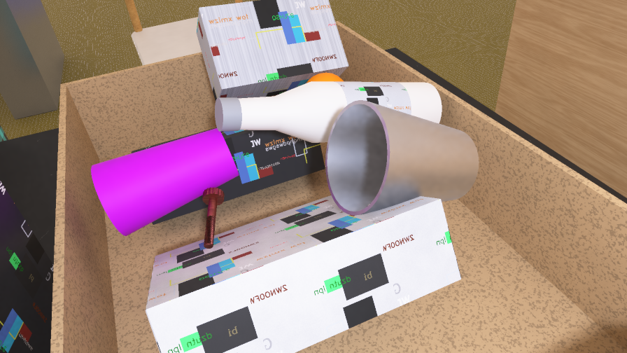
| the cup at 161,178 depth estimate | 387mm |
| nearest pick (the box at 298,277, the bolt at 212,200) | the box |
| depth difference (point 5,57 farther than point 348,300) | 1676mm |
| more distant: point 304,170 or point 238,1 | point 238,1 |
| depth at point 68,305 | 310mm |
